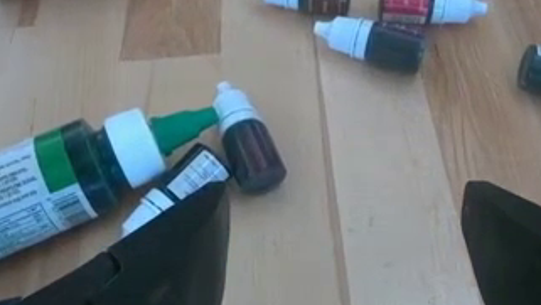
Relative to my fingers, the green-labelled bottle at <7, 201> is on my left.
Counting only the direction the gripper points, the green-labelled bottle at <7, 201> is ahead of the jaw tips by 5.9 cm.
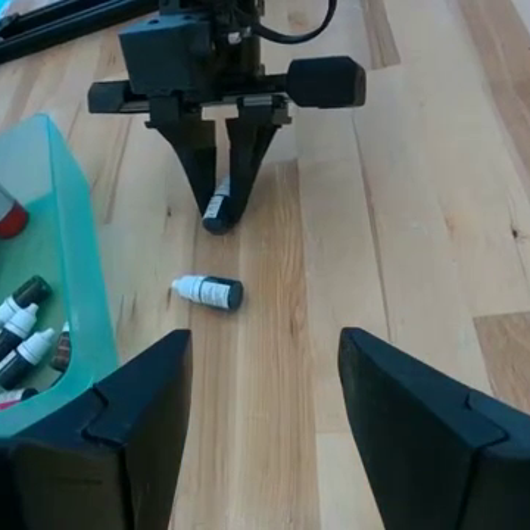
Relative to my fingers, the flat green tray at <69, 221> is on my left.
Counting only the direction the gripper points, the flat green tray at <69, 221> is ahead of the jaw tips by 22.3 cm.
